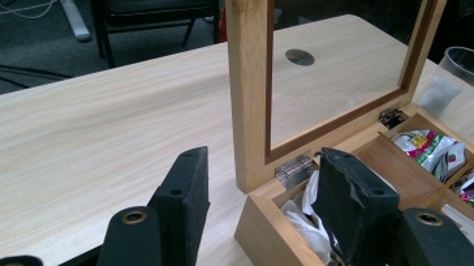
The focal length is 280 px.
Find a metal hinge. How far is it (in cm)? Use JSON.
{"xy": [294, 171], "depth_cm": 22.0}
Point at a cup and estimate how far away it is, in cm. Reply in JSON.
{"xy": [468, 71], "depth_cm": 36.6}
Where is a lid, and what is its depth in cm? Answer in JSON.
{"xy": [322, 72], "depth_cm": 20.8}
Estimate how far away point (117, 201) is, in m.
0.262
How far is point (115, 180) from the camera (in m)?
0.275
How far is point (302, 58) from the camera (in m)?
0.188
